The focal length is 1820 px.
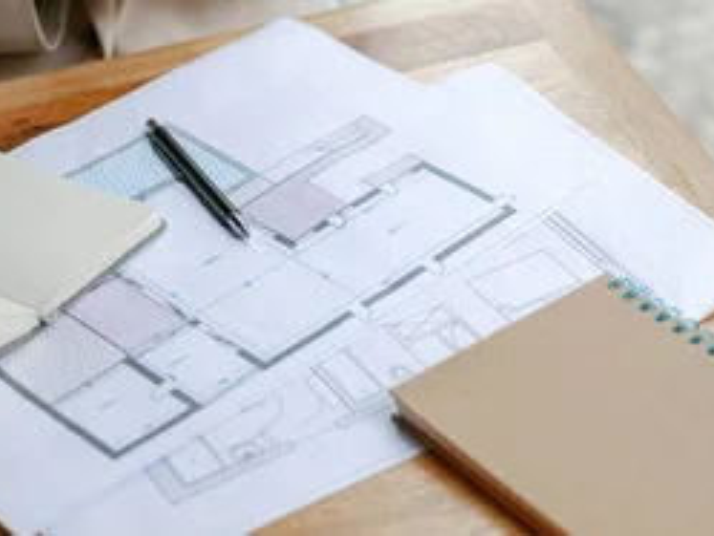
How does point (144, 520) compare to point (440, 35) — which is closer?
point (144, 520)

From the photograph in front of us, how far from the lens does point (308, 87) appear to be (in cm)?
102

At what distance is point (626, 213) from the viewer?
35.5 inches

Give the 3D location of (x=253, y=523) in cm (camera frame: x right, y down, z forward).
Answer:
(-4, 11, 76)

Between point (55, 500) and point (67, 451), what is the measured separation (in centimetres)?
3

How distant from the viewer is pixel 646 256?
0.87m

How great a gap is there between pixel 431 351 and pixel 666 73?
119cm

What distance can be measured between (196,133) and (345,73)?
0.32 ft

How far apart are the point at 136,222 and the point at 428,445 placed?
212mm

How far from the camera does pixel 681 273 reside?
2.83 feet

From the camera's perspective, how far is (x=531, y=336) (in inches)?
31.9

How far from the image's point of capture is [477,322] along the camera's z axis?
2.75ft

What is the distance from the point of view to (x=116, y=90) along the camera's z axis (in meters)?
1.04

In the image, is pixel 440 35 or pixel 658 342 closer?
pixel 658 342

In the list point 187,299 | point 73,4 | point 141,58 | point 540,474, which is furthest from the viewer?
point 73,4

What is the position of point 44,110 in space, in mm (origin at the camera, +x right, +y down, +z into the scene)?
(-174, -88, 1031)

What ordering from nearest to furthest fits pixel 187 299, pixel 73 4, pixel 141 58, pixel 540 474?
pixel 540 474 < pixel 187 299 < pixel 141 58 < pixel 73 4

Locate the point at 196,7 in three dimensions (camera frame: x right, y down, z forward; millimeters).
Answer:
(-107, -175, 1233)

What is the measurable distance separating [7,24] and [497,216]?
0.43m

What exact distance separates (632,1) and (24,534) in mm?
1459

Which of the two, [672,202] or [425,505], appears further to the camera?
[672,202]

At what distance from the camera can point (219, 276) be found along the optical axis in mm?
888

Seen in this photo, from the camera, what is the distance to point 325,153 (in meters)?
0.97
